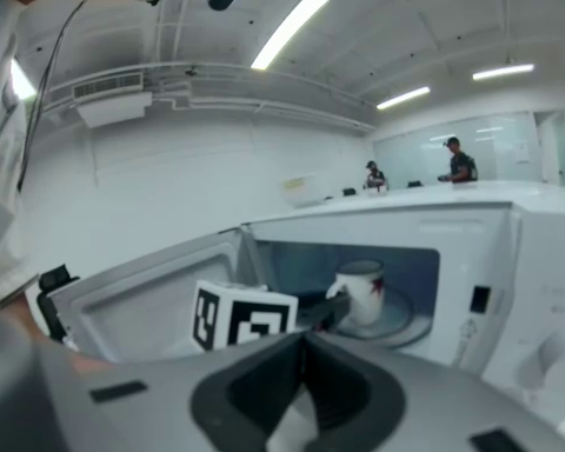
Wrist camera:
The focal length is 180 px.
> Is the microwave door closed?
No, the microwave door is open.
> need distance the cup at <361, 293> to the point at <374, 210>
5.9 in
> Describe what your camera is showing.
A gripper is in front of an open white microwave with a mug inside, in a white-walled room where two people are in the background.
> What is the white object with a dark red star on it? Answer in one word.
Mug
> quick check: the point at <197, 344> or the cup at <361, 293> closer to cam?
the point at <197, 344>
